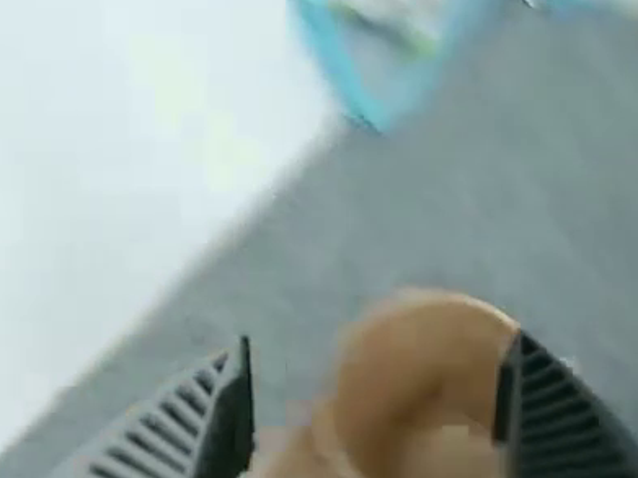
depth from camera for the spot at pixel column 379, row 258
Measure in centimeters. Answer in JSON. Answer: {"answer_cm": 44.4}
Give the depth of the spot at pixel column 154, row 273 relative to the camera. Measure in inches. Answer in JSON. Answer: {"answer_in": 20.6}
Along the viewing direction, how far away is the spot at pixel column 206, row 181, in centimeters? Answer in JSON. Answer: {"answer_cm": 53.4}
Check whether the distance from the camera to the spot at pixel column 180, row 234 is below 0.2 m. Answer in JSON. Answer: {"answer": false}
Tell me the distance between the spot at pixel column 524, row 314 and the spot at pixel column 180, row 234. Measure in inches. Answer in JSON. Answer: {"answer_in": 9.7}
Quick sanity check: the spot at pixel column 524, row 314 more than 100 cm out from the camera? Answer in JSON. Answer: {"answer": false}
